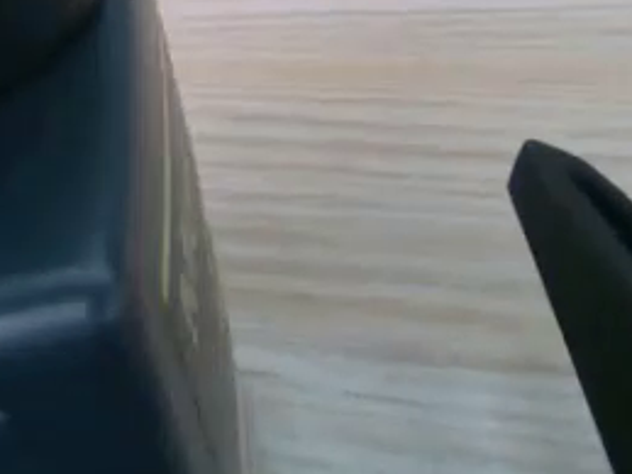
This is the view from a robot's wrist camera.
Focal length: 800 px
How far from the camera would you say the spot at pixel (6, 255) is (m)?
0.045

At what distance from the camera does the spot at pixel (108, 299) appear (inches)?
1.8

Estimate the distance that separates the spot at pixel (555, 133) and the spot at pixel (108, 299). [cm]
16.2

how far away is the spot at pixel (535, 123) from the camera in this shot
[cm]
19.3

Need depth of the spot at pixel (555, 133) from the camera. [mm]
191

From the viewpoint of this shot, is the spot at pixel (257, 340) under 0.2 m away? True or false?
True

